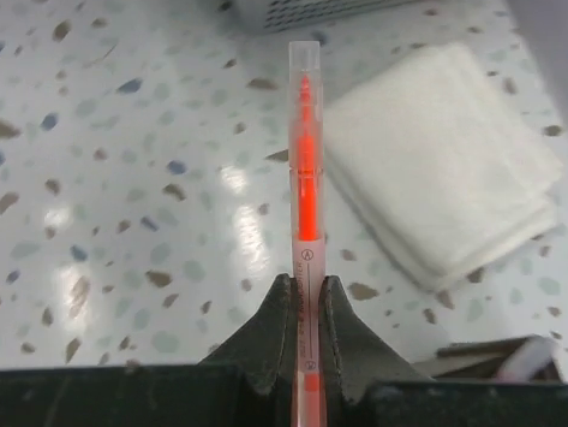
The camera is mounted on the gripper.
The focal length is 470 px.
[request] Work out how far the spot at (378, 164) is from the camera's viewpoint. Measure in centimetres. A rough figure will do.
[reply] About 39 cm.
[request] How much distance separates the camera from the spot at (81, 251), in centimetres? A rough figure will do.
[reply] The depth is 38 cm.
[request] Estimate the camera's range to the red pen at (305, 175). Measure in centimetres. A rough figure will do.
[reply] It's roughly 14 cm from the lens.
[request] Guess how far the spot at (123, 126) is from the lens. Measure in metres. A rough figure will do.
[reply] Depth: 0.42 m.
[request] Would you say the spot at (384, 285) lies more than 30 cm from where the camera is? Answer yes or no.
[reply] Yes
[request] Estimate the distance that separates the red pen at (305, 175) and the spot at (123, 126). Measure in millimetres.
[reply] About 320 mm apart.
